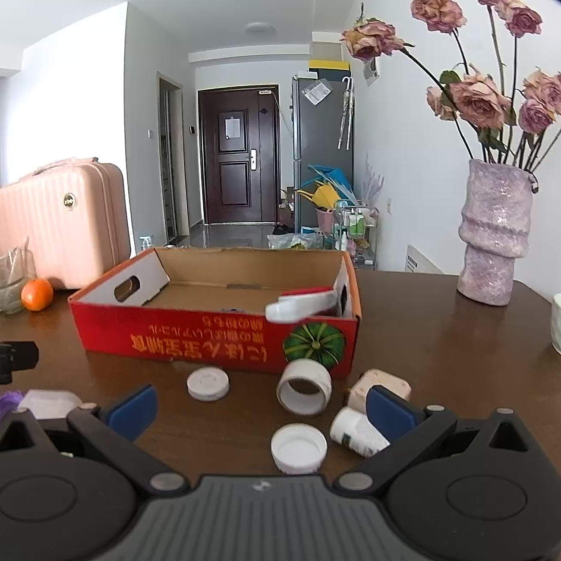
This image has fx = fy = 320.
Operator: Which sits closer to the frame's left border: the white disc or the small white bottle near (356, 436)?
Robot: the white disc
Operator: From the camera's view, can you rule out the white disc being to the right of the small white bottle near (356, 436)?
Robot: yes
